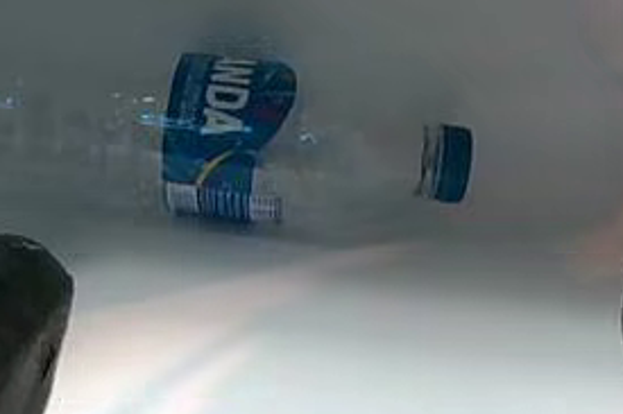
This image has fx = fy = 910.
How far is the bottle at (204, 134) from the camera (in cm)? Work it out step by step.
Physical size: about 6.1 cm
Edge pixels: (194, 215), (214, 56)
Size in the image = sqrt((214 - 194)^2 + (215 - 56)^2) = 160 px
Distance from the camera = focal length * physical size / size in the image = 910 * 6.1 / 160 = 34.7 cm
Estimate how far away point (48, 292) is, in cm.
9.1
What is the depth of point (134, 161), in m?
0.36
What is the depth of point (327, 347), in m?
0.30
